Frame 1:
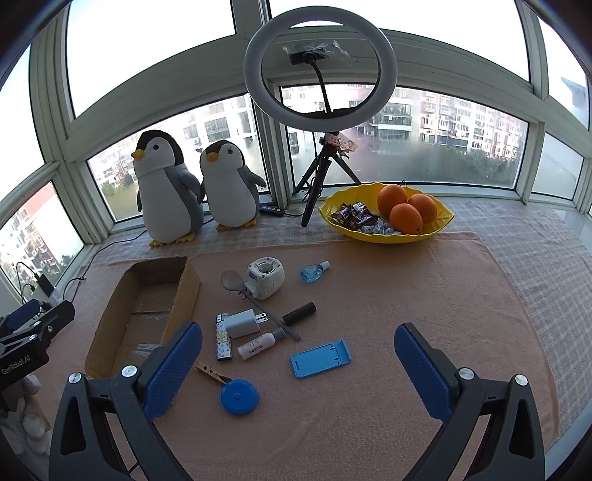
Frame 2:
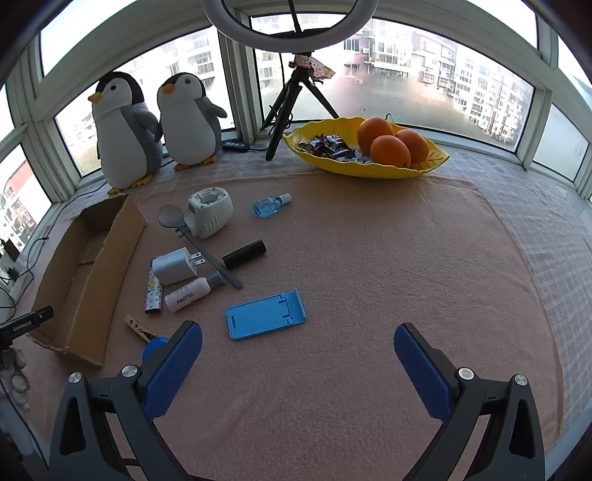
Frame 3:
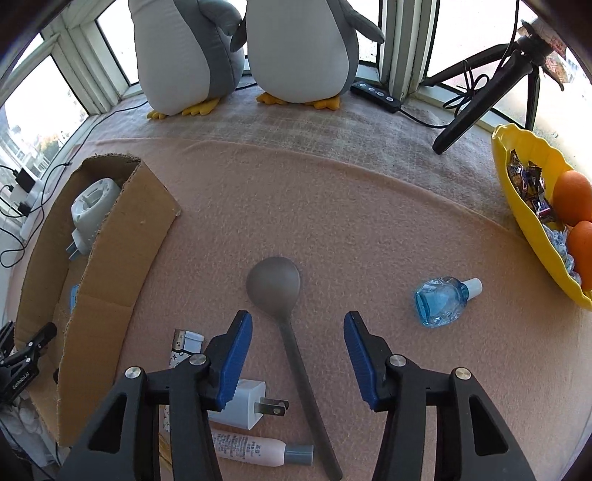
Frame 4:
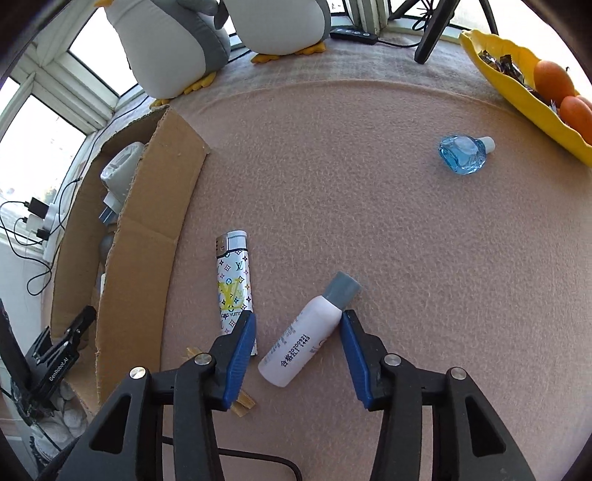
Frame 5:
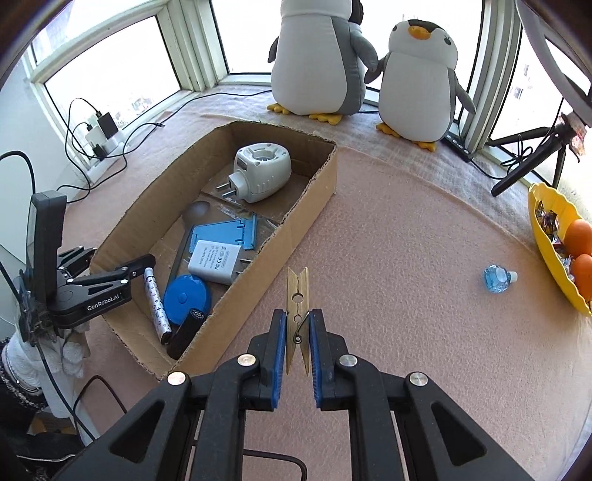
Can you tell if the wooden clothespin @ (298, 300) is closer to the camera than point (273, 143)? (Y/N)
Y

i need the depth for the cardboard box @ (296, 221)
By my estimate, the cardboard box @ (296, 221) is 0.188 meters from the camera.

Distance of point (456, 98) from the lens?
In camera coordinates, point (456, 98) has a depth of 0.212 meters.

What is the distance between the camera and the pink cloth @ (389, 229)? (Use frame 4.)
Looking through the camera, the pink cloth @ (389, 229) is about 0.130 meters away.

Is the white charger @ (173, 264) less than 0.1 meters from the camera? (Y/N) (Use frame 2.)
N

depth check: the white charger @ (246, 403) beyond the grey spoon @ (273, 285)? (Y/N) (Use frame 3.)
N

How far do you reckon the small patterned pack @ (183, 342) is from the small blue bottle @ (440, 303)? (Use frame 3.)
The 3D distance between the small patterned pack @ (183, 342) and the small blue bottle @ (440, 303) comes to 0.167 meters.

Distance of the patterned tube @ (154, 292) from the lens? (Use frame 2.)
The patterned tube @ (154, 292) appears at a camera distance of 0.237 meters.

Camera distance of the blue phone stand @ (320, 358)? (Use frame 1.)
In camera coordinates, the blue phone stand @ (320, 358) has a depth of 0.288 meters.

